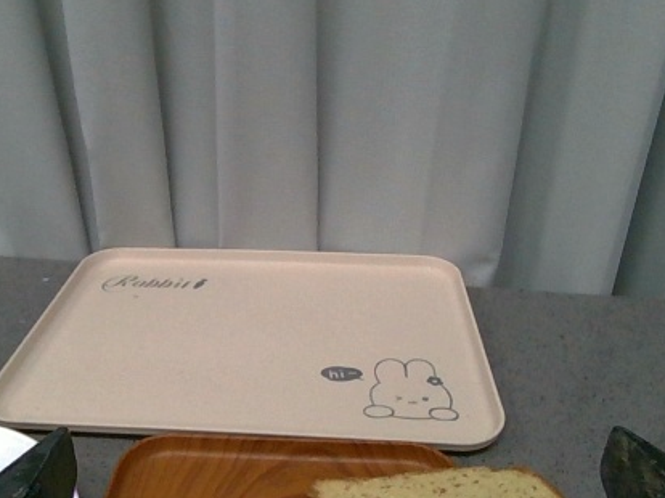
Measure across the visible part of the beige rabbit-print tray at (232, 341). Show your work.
Actual size ≈ 38.3 cm
Edge pixels: (29, 332), (483, 355)
Apparent size = √((483 - 29)² + (355 - 332)²) = 455 px
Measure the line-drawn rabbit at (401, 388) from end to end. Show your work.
Actual size ≈ 5.6 cm
Edge pixels: (372, 387), (446, 390)
Apparent size = √((446 - 372)² + (390 - 387)²) = 74 px
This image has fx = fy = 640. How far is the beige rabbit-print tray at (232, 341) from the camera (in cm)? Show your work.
Distance = focal length × actual size / apparent size = 640 × 38.3 / 455 = 53.9 cm
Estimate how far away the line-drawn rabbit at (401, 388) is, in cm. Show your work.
Distance = focal length × actual size / apparent size = 640 × 5.6 / 74 = 48.4 cm
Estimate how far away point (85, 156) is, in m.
0.62
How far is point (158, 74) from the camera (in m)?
0.59
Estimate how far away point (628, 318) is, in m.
0.57
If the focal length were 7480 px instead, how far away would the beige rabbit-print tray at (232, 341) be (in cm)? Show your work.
Distance = focal length × actual size / apparent size = 7480 × 38.3 / 455 = 629.6 cm
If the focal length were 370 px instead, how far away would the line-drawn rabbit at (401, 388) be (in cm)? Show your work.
Distance = focal length × actual size / apparent size = 370 × 5.6 / 74 = 28.0 cm
